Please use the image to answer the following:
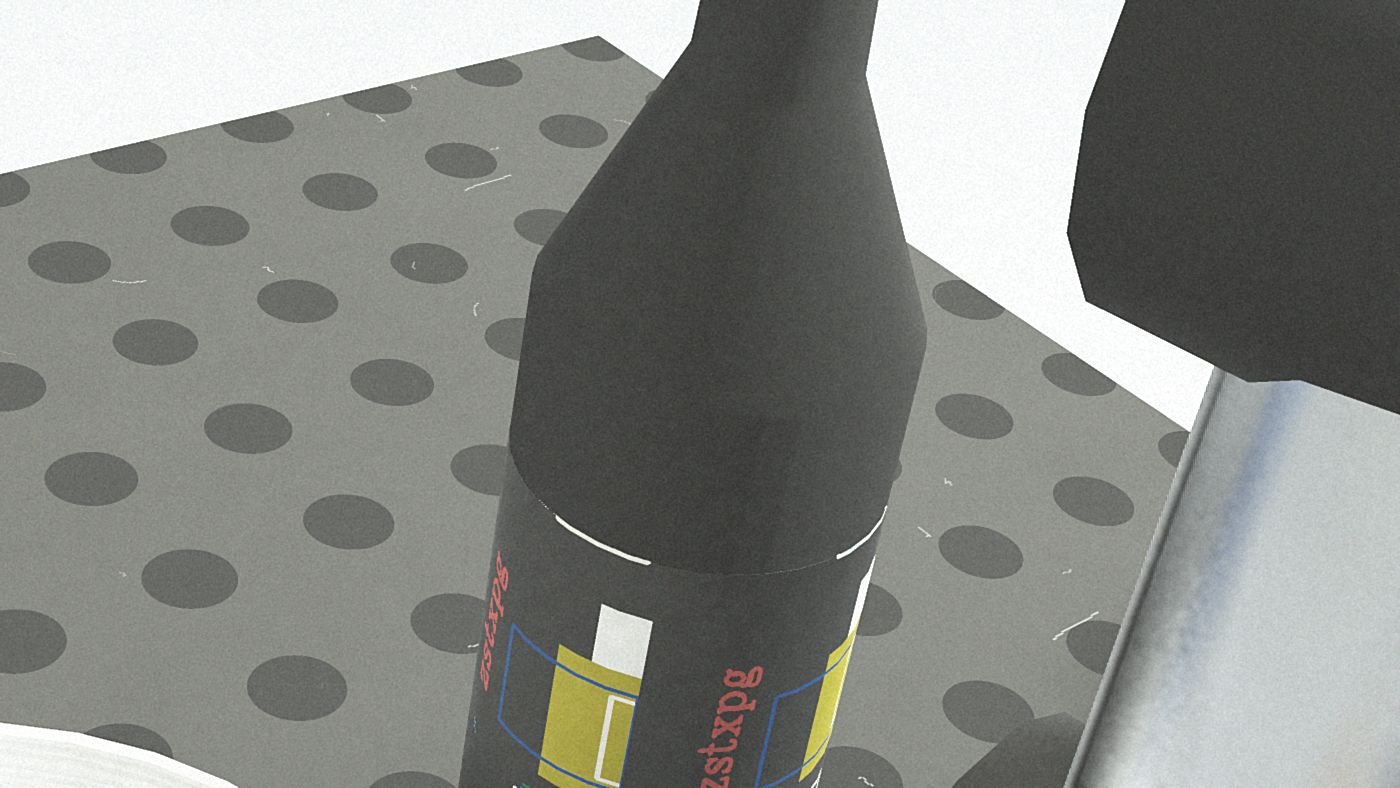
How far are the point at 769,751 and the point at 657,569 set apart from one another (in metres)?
0.055

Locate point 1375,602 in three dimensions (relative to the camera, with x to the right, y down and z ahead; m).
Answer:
(0.069, 0.021, 0.255)

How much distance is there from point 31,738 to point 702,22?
0.213 meters

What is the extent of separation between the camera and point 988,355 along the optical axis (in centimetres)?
83.7

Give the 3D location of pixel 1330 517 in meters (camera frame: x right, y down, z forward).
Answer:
(0.064, 0.013, 0.255)

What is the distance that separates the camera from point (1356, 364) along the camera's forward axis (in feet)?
0.801

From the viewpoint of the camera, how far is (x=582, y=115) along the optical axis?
0.933 metres

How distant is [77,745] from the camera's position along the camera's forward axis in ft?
1.720

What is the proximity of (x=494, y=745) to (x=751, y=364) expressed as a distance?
0.376 feet

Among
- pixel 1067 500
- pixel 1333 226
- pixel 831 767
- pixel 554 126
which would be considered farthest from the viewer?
pixel 554 126

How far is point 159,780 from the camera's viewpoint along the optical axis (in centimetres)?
52.3

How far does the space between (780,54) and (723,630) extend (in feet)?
0.365

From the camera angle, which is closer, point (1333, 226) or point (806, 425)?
point (1333, 226)

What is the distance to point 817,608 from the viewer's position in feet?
1.577

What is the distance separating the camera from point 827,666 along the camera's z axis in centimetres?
49.7

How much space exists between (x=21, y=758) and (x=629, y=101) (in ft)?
1.564

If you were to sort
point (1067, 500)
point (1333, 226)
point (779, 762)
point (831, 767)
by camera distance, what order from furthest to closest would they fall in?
point (1067, 500) → point (831, 767) → point (779, 762) → point (1333, 226)

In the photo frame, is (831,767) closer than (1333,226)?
No

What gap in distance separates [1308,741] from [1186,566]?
0.023 m

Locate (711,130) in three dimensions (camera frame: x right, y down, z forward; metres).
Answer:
(0.002, -0.046, 0.439)

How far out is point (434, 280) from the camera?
0.820 metres

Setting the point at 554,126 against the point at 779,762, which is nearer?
the point at 779,762

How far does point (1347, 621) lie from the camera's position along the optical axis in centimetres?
25.7
